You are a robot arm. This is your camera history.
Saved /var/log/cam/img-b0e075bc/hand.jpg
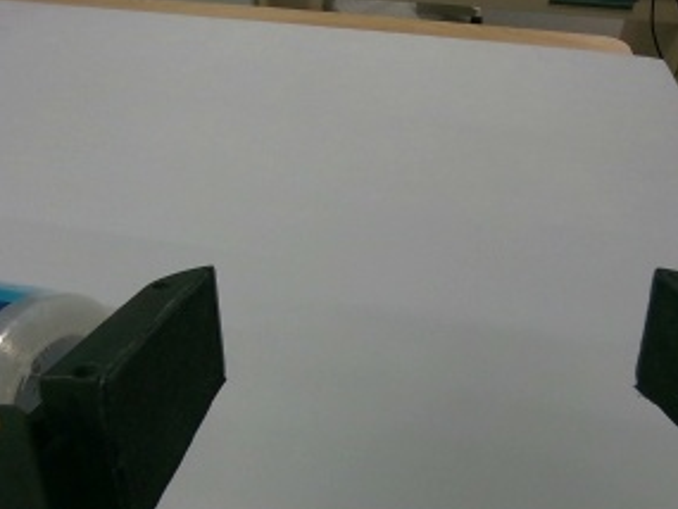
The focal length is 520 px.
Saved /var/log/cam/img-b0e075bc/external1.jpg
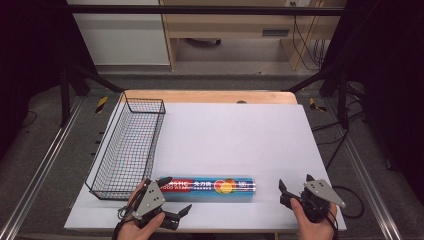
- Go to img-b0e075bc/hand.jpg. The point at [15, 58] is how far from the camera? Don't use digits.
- forty-one centimetres
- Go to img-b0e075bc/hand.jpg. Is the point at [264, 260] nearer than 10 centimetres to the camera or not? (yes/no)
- no
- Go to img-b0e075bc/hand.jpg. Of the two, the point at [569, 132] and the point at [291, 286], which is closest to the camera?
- the point at [291, 286]
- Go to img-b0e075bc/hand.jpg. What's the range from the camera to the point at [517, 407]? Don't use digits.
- seventeen centimetres
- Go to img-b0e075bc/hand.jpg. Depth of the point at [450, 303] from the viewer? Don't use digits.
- twenty-one centimetres
